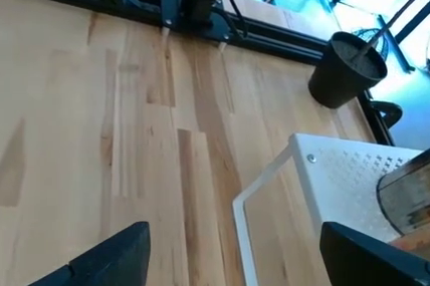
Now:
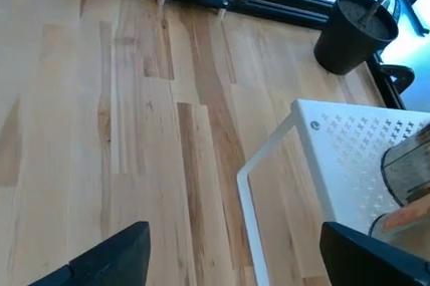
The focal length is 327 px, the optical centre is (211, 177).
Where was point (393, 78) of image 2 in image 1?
[382, 114]
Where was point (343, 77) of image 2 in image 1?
[335, 111]
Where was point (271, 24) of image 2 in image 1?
[269, 58]
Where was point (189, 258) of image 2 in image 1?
[184, 283]
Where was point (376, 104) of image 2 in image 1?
[367, 139]
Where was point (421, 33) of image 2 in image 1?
[407, 70]
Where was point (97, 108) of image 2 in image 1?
[100, 132]
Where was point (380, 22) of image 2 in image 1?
[370, 62]
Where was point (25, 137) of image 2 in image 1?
[29, 158]
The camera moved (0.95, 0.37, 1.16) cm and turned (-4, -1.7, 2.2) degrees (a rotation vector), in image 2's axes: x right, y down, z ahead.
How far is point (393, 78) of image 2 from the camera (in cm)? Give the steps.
Match in image 1: (382, 114)
Lens distortion: small
Corrected for the turn = (382, 114) rotated by (4, 1.7, -2.2) degrees = (395, 82)
Shift in y = 82 − 78 = 4 px, too small to triangulate
Estimated depth ≈ 63.1 cm
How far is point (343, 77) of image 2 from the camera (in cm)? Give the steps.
Match in image 1: (335, 111)
Lens distortion: small
Corrected for the turn = (335, 111) rotated by (4, 1.7, -2.2) degrees = (345, 81)
Shift in y = 81 − 77 = 4 px, too small to triangulate
Estimated depth ≈ 60.7 cm
